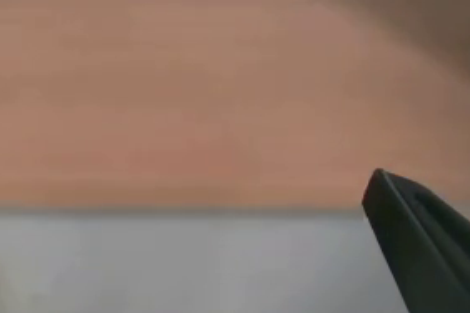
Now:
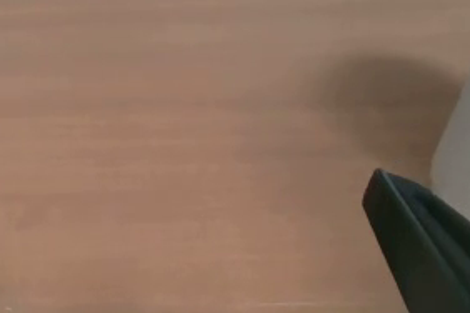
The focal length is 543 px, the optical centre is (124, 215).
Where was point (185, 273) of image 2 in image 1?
[182, 152]
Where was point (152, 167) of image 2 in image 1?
[146, 52]
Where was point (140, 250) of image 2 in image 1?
[128, 128]
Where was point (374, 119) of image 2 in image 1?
[402, 17]
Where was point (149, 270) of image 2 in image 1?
[137, 148]
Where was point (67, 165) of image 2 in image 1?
[47, 49]
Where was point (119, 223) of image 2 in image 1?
[103, 103]
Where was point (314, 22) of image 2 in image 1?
out of view
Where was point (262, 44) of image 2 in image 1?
out of view
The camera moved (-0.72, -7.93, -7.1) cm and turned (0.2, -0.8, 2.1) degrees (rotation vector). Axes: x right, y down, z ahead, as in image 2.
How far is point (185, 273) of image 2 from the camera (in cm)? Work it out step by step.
Same point in image 1: (182, 152)
Lens distortion: small
Without the rotation = (182, 152) rotated by (-0.2, 0.8, -2.1) degrees = (187, 152)
Shift in y = 152 − 273 = -121 px
Pixels from centre = 152 − 215 = -63 px
Depth = (focal length × move down − pixels from centre × move ahead) / shift = (543 × (-7.93) − (-63) × (-7.1)) / (-121) = (-4305.99 − 447.3) / (-121) = -4753.29 / (-121) = 39.3 cm
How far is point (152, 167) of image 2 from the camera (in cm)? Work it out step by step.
Same point in image 1: (146, 52)
Lens distortion: small
Without the rotation = (146, 52) rotated by (-0.2, 0.8, -2.1) degrees = (148, 53)
Shift in y = 53 − 167 = -114 px
Pixels from centre = 53 − 215 = -162 px
Depth = (focal length × move down − pixels from centre × move ahead) / shift = (543 × (-7.93) − (-162) × (-7.1)) / (-114) = (-4305.99 − 1150.2) / (-114) = -5456.19 / (-114) = 47.9 cm
